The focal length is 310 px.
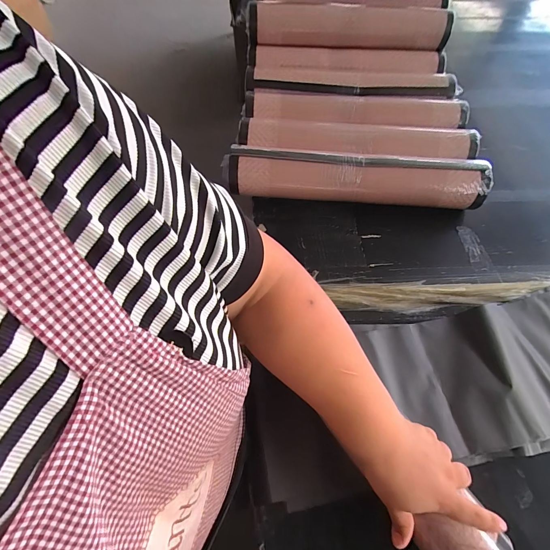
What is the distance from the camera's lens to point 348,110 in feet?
2.28

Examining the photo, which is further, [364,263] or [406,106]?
[406,106]

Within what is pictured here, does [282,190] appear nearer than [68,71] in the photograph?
No

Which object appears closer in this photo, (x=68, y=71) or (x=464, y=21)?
(x=68, y=71)

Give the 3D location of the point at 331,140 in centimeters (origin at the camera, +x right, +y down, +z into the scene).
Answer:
(11.5, -27.4, 63.7)

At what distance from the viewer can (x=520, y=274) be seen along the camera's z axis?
0.58 m

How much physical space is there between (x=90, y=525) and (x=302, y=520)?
33.2 cm

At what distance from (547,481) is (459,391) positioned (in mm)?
151

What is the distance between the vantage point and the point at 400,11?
736 millimetres

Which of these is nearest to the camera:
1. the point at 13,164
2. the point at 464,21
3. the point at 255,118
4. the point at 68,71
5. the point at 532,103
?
the point at 13,164

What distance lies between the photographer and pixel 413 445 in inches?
12.50

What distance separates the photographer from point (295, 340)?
291 millimetres

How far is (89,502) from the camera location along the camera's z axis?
0.529 feet

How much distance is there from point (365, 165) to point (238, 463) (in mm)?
535

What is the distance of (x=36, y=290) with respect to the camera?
5.56 inches

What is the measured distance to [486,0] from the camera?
3.682 ft

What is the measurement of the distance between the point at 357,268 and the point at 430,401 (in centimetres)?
24.5

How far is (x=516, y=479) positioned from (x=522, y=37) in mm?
1277

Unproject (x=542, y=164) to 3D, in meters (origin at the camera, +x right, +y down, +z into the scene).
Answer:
(0.597, -0.247, 0.695)

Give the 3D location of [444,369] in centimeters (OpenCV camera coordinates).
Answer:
(26.4, 14.8, 48.8)

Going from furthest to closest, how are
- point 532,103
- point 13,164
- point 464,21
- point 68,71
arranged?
point 464,21, point 532,103, point 68,71, point 13,164

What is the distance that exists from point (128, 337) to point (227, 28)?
7.709 feet

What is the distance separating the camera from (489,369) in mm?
471
